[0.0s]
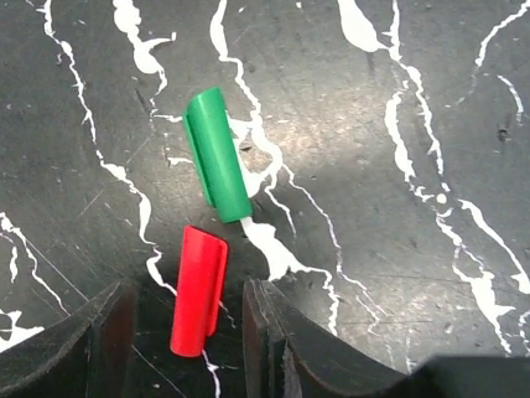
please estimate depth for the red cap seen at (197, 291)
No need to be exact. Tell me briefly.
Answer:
That's 15 centimeters.
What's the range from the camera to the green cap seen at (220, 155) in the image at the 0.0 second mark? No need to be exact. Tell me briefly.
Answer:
Approximately 15 centimeters.
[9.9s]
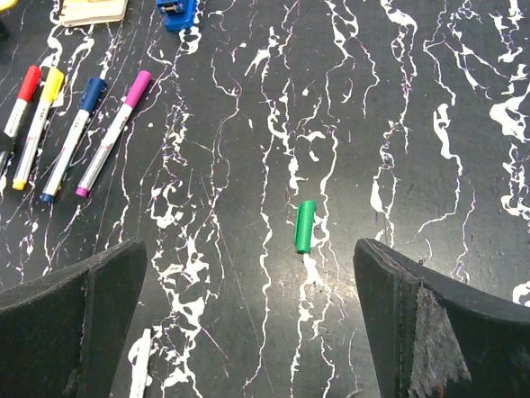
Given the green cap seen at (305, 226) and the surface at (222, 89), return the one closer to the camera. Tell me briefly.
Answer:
It's the green cap seen at (305, 226).
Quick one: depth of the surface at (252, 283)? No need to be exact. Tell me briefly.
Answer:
Depth: 28 centimeters.
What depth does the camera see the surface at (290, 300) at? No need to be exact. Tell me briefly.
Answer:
Its depth is about 27 centimeters.
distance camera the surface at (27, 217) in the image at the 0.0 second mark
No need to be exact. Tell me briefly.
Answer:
Estimated at 16 centimeters.
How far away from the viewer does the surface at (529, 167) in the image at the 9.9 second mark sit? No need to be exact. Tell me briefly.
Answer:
27 centimeters or so.
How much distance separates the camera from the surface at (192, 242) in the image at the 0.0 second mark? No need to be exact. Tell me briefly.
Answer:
About 15 centimeters.
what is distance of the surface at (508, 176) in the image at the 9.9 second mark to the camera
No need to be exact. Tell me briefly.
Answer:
About 27 centimeters.
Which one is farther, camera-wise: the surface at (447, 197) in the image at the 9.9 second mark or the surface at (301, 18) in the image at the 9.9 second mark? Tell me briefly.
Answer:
the surface at (301, 18) in the image at the 9.9 second mark
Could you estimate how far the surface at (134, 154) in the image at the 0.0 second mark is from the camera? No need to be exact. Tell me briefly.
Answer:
I'd say 16 centimeters.
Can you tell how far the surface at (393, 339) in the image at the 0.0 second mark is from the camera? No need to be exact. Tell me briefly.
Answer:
I'd say 17 centimeters.
